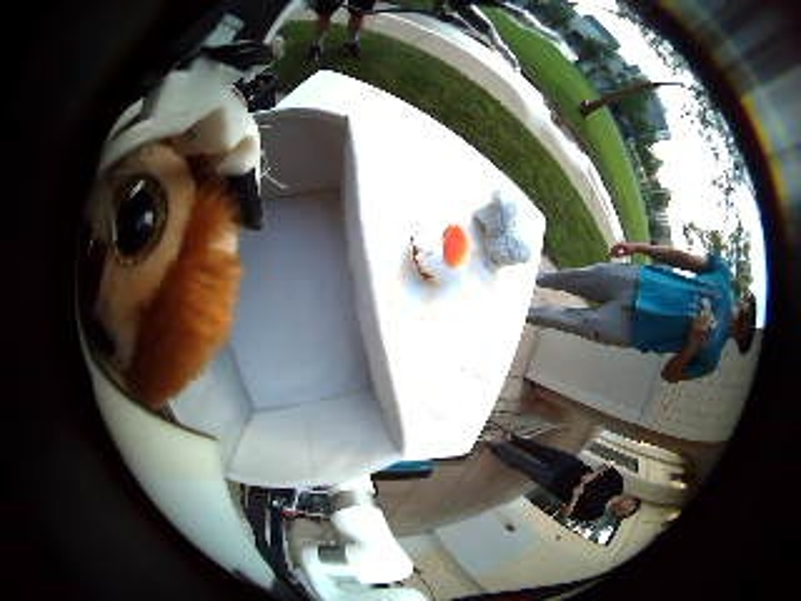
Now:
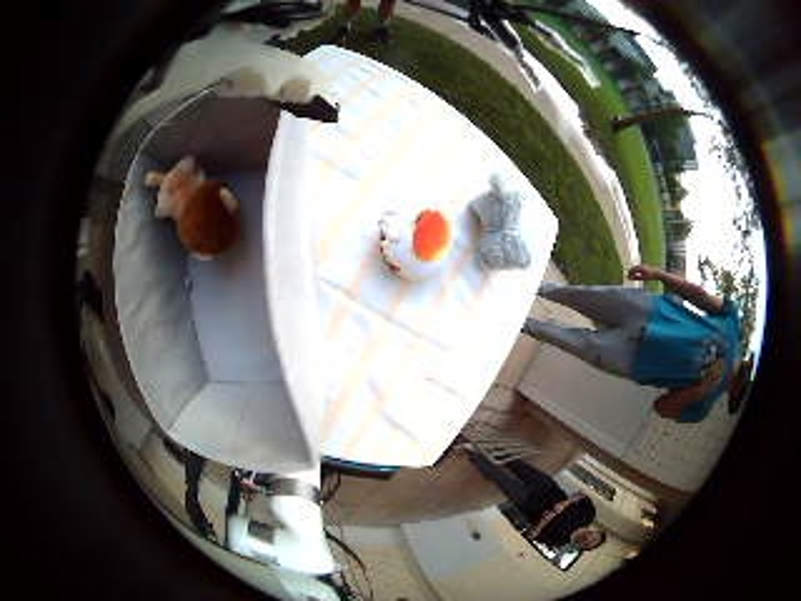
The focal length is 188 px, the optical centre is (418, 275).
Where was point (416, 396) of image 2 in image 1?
[452, 385]
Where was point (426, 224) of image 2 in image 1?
[451, 237]
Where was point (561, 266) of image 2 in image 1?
[551, 255]
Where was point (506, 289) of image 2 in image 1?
[510, 282]
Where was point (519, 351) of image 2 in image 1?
[525, 340]
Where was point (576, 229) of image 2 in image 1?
[557, 216]
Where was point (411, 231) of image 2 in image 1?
[442, 245]
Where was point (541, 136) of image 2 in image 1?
[514, 132]
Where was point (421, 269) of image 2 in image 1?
[448, 274]
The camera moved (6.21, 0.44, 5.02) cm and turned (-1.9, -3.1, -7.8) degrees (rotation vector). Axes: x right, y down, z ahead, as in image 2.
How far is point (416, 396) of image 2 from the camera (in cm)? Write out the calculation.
Match in image 1: (452, 385)
Lens distortion: too large to triangulate
Depth by eye ≈ 30.2 cm
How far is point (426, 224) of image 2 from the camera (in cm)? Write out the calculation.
Match in image 1: (451, 237)
Lens distortion: small
Without the rotation = (451, 237) rotated by (1.9, 3.1, 7.8) degrees = (467, 236)
Disparity in x = 467 - 426 = 41 px
Pixels from centre = 467 - 418 = 49 px
Depth = (focal length · move right - pixels from centre · move ahead) / disparity = (188 · 6.21 - 49 · 5.02) / 41 = (1167.48 - 245.98) / 41 = 921.5 / 41 = 22.5 cm
